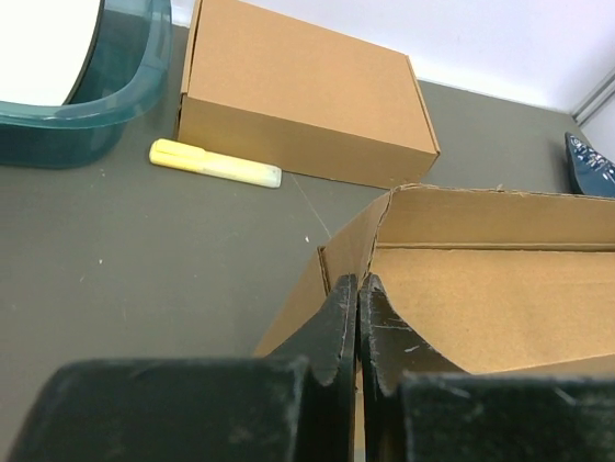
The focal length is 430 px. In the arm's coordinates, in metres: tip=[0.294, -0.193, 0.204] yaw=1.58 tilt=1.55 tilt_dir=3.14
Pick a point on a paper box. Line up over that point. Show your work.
Paper box: pixel (512, 280)
Where the gripper would land: (359, 286)
Offset right in the picture ≈ 0.104 m
Offset up in the picture ≈ 0.047 m
Picture right, in the arm's axes = (cos(yaw), sin(yaw)) = (cos(1.58), sin(1.58)) = (-0.009, 1.000)
Picture up, in the arm's axes = (-sin(yaw), cos(yaw)) = (-1.000, -0.009)
Move = offset right × picture right + offset up × picture up = 0.104 × (-0.009, 1.000) + 0.047 × (-1.000, -0.009) = (-0.048, 0.104) m
Goal = tip + move = (0.294, -0.193) + (-0.048, 0.104) = (0.246, -0.089) m
Distance to move = √((-0.048)² + 0.104²) = 0.115 m
Lined up to begin with (within 0.02 m)? 0.115 ≥ 0.02, so no
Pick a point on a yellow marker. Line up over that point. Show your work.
Yellow marker: pixel (167, 153)
Where the gripper would land: (359, 286)
Offset right in the picture ≈ -0.111 m
Offset up in the picture ≈ 0.207 m
Picture right, in the arm's axes = (cos(yaw), sin(yaw)) = (cos(1.58), sin(1.58)) = (-0.009, 1.000)
Picture up, in the arm's axes = (-sin(yaw), cos(yaw)) = (-1.000, -0.009)
Move = offset right × picture right + offset up × picture up = -0.111 × (-0.009, 1.000) + 0.207 × (-1.000, -0.009) = (-0.206, -0.113) m
Goal = tip + move = (0.294, -0.193) + (-0.206, -0.113) = (0.088, -0.306) m
Distance to move = √((-0.206)² + (-0.113)²) = 0.235 m
Lined up to begin with (within 0.02 m)? 0.235 ≥ 0.02, so no
